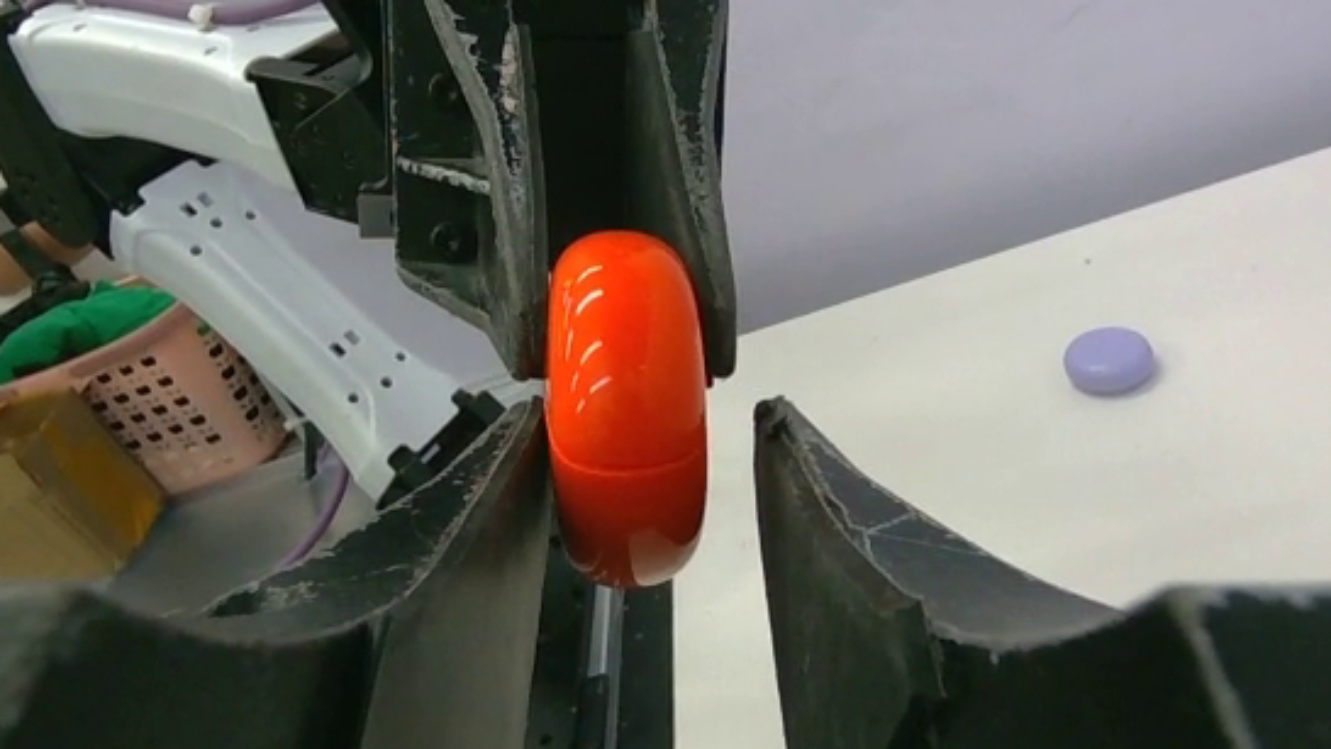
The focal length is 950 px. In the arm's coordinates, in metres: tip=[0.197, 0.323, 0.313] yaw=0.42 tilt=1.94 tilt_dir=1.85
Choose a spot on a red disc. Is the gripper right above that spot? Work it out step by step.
Red disc: pixel (625, 342)
Going straight down, the gripper lands at: (653, 418)
Error right in the picture ≈ 0.005 m, after correcting for the viewing angle (in raw pixels, the point is left of the landing spot)
Error up in the picture ≈ -0.016 m, after correcting for the viewing angle (in raw pixels, the point is above the landing spot)
Picture right, in the arm's axes = (cos(yaw), sin(yaw)) = (cos(0.42), sin(0.42)) = (0.913, 0.408)
Picture up, in the arm's axes = (-sin(yaw), cos(yaw)) = (-0.408, 0.913)
Move = error right * picture right + error up * picture up = 0.005 * (0.913, 0.408) + (-0.016) * (-0.408, 0.913) = (0.011, -0.013) m
New position = tip + move = (0.197, 0.323) + (0.011, -0.013) = (0.208, 0.310) m
Length of the move = sqrt(0.011^2 + (-0.013)^2) = 0.017 m
Lined up (within 0.02 m)? 0.017 < 0.02, so yes
